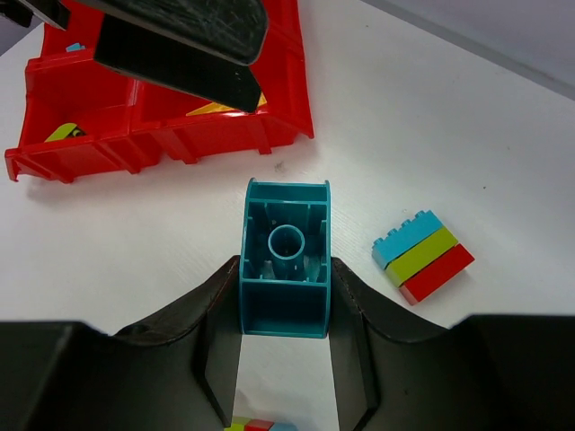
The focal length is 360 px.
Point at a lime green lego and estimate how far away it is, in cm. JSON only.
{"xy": [402, 268], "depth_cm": 30.7}
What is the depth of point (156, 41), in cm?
15.7
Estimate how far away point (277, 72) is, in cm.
42.3
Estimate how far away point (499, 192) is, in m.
0.351
